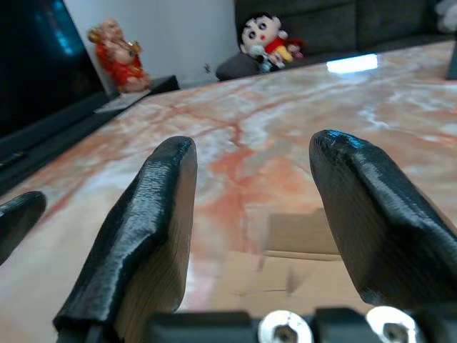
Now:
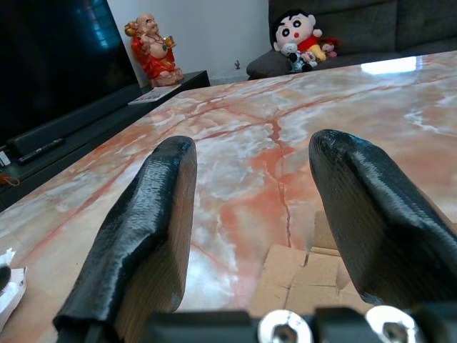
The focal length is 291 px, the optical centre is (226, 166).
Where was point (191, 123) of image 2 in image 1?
[154, 129]
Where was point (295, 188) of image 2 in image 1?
[253, 191]
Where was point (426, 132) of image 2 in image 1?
[378, 128]
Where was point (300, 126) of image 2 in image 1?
[261, 128]
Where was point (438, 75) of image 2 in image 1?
[390, 73]
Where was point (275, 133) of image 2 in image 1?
[236, 136]
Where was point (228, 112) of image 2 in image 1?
[191, 117]
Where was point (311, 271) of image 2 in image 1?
[264, 275]
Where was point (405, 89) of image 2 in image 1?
[359, 87]
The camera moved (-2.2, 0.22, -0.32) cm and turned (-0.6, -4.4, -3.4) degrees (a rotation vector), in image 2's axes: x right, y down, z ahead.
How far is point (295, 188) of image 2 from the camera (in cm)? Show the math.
Same point in image 1: (253, 191)
Lens distortion: small
Corrected for the turn = (253, 191) rotated by (0.6, 4.4, 3.4) degrees = (274, 190)
Shift in x = 274 − 295 = -21 px
Pixels from centre = 274 − 226 = 48 px
Depth = (focal length × move right − pixels from centre × move ahead) / shift = (291 × (-2.2) − 48 × (-0.32)) / (-21) = (-640.2 − (-15.36)) / (-21) = -624.84 / (-21) = 29.8 cm
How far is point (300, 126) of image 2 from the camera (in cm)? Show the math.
Same point in image 1: (261, 128)
Lens distortion: small
Corrected for the turn = (261, 128) rotated by (0.6, 4.4, 3.4) degrees = (286, 127)
Shift in x = 286 − 300 = -14 px
Pixels from centre = 286 − 226 = 60 px
Depth = (focal length × move right − pixels from centre × move ahead) / shift = (291 × (-2.2) − 60 × (-0.32)) / (-14) = (-640.2 − (-19.2)) / (-14) = -621 / (-14) = 44.4 cm
